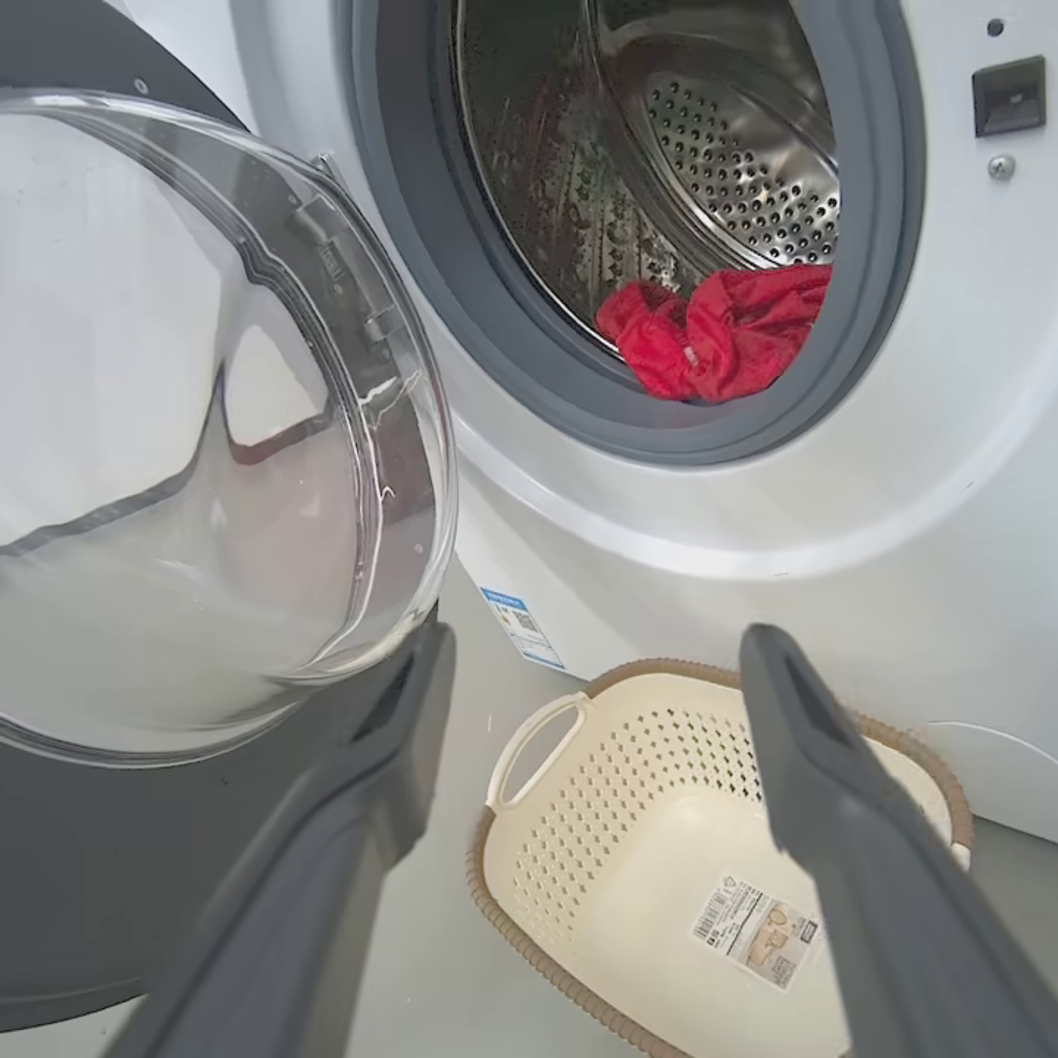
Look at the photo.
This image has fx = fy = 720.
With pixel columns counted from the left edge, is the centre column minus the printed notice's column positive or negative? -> Negative
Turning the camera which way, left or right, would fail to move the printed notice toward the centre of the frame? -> Left
